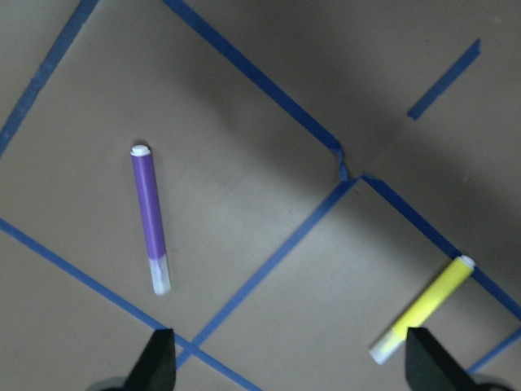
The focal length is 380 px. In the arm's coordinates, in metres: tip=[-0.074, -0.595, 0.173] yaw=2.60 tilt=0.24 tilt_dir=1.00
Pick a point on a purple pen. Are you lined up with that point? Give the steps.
Purple pen: at (142, 156)
Spot straight below the gripper: (278, 196)
Error right in the picture ≈ -0.109 m
Error up in the picture ≈ 0.038 m
Picture right, in the arm's axes = (cos(yaw), sin(yaw)) = (cos(2.60), sin(2.60)) = (-0.857, 0.516)
Picture up, in the arm's axes = (-sin(yaw), cos(yaw)) = (-0.516, -0.857)
Move = error right * picture right + error up * picture up = -0.109 * (-0.857, 0.516) + 0.038 * (-0.516, -0.857) = (0.074, -0.089) m
Target = tip + move = (-0.074, -0.595) + (0.074, -0.089) = (0.000, -0.684) m
Length of the move = sqrt(0.074^2 + (-0.089)^2) = 0.116 m
Lined up (within 0.02 m)? 0.116 >= 0.02, so no
